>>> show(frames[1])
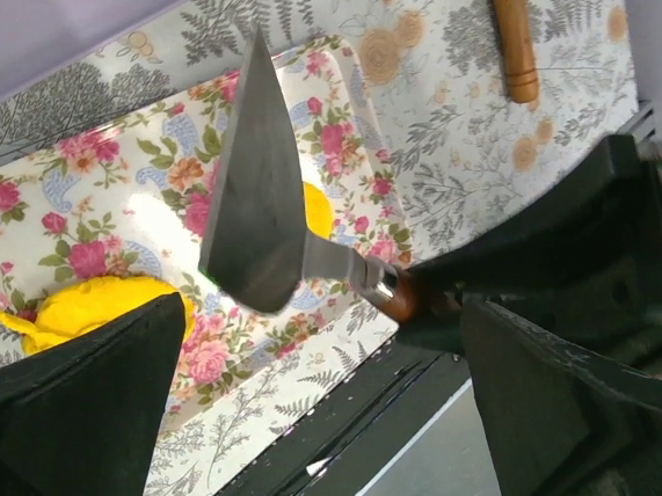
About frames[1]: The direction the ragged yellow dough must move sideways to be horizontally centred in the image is right.
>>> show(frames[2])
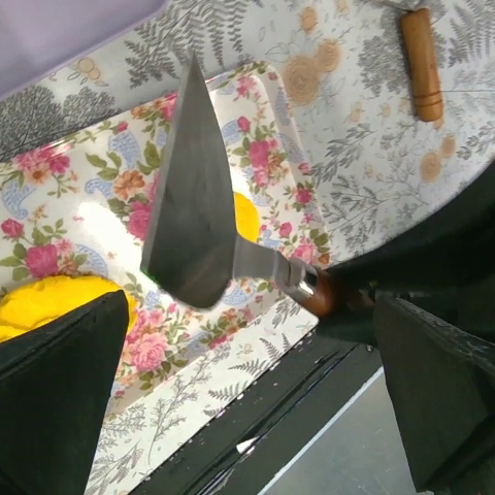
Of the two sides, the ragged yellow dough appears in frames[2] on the left.
